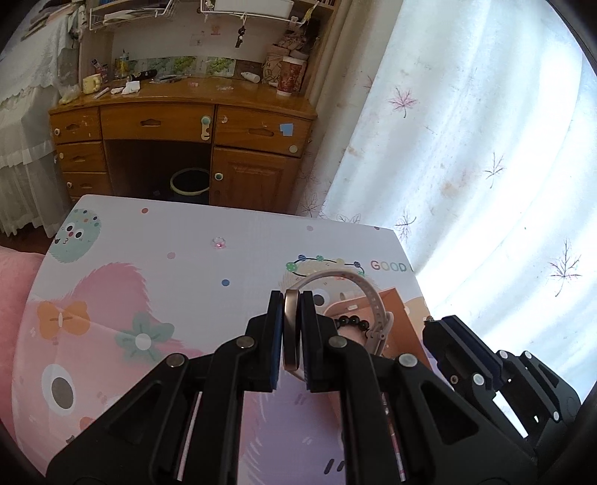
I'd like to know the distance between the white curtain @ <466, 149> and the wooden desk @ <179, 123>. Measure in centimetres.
Just about 83.0 centimetres.
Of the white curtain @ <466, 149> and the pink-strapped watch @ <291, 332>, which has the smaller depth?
The pink-strapped watch, it seems.
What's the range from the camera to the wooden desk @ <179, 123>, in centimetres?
I'd say 67.5 centimetres.
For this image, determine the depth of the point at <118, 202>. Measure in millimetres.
Approximately 330 millimetres.
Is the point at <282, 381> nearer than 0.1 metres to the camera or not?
no
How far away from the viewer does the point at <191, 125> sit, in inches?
About 27.2 inches from the camera.
